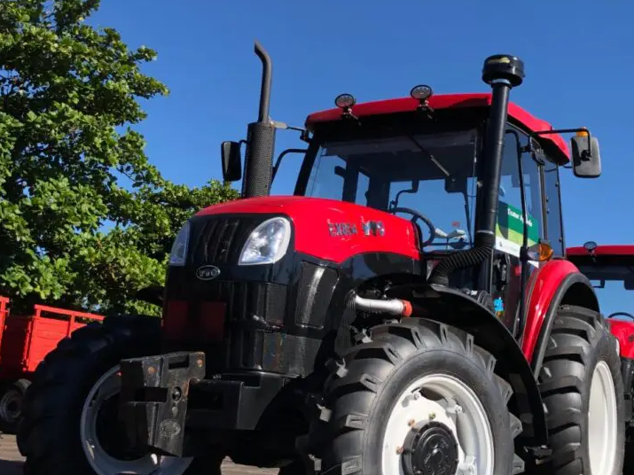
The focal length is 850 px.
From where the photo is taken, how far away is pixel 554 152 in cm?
630

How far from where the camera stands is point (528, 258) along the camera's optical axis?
5.56 metres

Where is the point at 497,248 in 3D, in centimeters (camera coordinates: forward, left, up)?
(523, -113, -7)

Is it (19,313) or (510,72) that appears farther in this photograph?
(19,313)

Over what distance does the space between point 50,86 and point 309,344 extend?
16.4 m

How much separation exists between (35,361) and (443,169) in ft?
36.1

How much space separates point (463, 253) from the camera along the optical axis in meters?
4.73

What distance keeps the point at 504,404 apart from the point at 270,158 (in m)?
2.17

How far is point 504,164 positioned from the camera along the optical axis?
17.9 feet

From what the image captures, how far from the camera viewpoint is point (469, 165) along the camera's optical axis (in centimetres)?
528

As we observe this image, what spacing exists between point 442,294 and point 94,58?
1728cm

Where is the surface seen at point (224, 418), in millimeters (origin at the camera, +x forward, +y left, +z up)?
(3923, 419, -831)

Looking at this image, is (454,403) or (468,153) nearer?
(454,403)

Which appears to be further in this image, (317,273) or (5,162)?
(5,162)

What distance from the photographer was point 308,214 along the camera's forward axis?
434 cm

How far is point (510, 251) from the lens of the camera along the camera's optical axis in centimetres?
542

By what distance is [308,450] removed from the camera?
11.7 ft

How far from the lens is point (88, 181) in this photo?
19227mm

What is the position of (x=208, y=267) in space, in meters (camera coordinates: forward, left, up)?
(4.36, 0.55, -0.15)

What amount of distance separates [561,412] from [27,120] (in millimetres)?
15443

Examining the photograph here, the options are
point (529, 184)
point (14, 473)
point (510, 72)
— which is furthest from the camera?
point (14, 473)

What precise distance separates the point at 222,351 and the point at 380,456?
1.00 m

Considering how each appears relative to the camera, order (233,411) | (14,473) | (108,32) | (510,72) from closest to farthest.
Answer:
(233,411) < (510,72) < (14,473) < (108,32)
